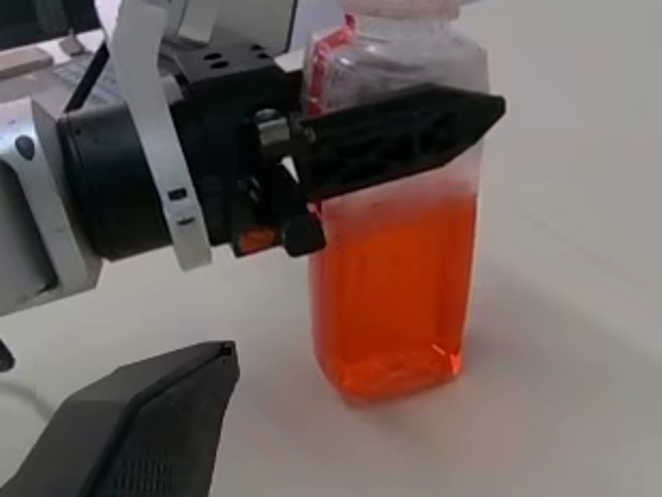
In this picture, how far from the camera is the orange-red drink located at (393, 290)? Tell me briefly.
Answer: Around 308 millimetres.
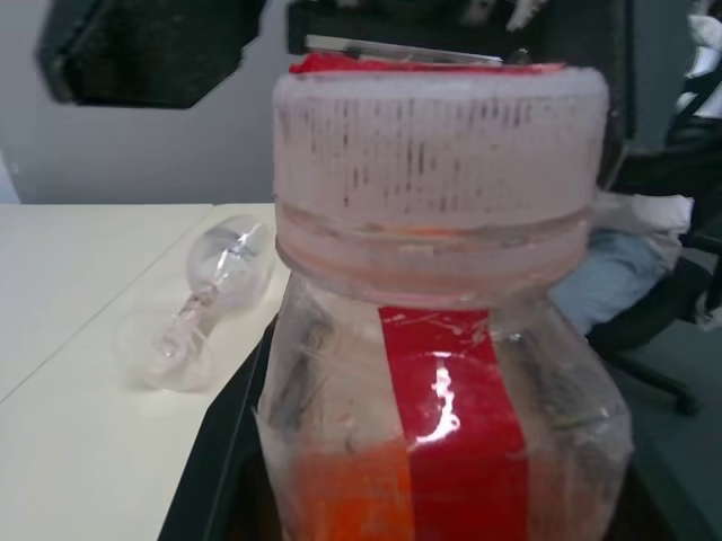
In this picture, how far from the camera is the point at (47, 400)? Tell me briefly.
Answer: Around 294 millimetres.
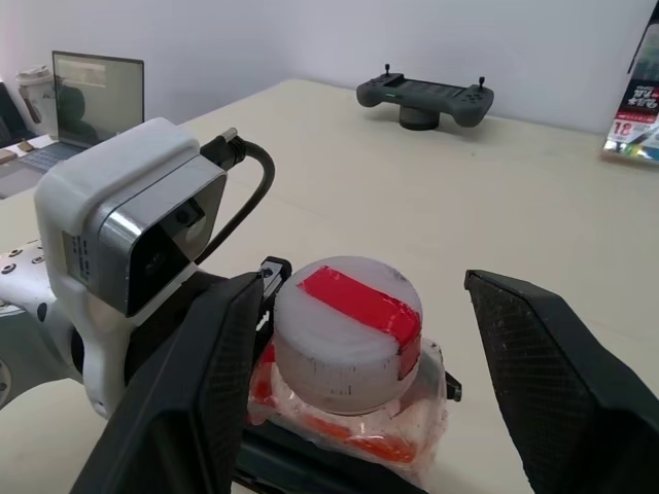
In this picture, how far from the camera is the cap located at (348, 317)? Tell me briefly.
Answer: Around 101 millimetres.
